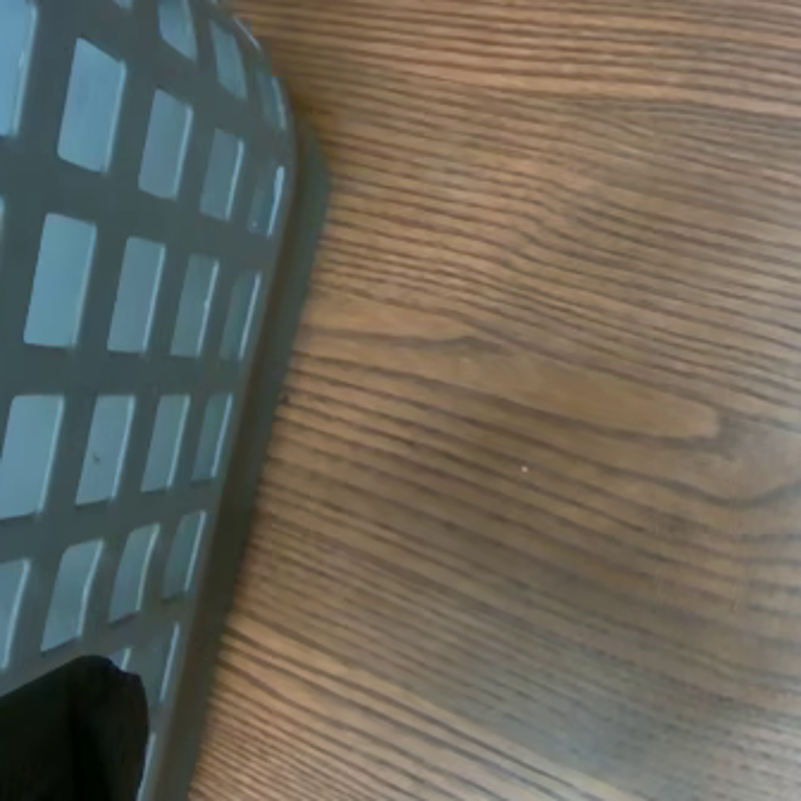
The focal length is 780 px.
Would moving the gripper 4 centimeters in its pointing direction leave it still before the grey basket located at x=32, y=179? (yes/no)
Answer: yes
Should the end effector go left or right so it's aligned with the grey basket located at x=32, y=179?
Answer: The grey basket located at x=32, y=179 lies to the gripper's left.
